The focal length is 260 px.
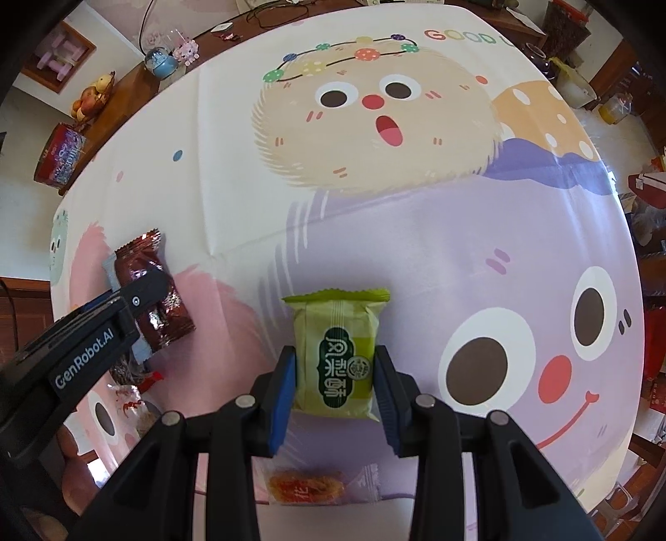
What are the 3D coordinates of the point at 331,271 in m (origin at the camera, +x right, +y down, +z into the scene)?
(-0.001, -0.008, 0.131)

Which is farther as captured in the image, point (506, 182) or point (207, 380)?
point (207, 380)

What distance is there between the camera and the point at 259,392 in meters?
0.086

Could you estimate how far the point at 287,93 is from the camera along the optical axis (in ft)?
0.459

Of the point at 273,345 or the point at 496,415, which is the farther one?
the point at 273,345

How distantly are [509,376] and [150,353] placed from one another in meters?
0.218

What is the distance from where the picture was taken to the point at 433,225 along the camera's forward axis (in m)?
0.124

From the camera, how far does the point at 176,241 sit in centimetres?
14.7

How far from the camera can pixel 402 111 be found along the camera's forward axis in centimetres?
12.8

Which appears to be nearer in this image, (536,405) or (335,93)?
(536,405)

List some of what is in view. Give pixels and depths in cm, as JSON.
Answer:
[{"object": "green pastry packet", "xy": [337, 353], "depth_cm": 10.9}, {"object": "cartoon tablecloth", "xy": [416, 233], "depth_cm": 12.5}, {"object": "orange packet", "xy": [306, 485], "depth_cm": 11.4}]

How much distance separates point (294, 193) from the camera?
136mm

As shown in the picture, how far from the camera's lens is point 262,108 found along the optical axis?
0.142 meters

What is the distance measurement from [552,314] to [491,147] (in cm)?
10.9

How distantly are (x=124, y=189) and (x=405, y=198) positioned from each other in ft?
0.775

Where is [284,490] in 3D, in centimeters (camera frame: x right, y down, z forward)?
(-2.9, 12.2, 11.4)

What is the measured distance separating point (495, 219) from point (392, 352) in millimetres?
94

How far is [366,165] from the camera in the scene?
0.130 m
